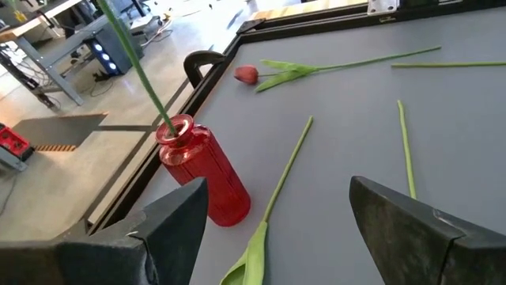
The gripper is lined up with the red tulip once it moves 2.7 centimeters to the left and 2.0 centimeters up.
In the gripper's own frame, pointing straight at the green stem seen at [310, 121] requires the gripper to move down.
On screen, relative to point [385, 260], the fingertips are higher.
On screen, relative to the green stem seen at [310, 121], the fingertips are lower.
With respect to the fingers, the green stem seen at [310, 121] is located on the right.
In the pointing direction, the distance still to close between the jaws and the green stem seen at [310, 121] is 25.5 centimeters.
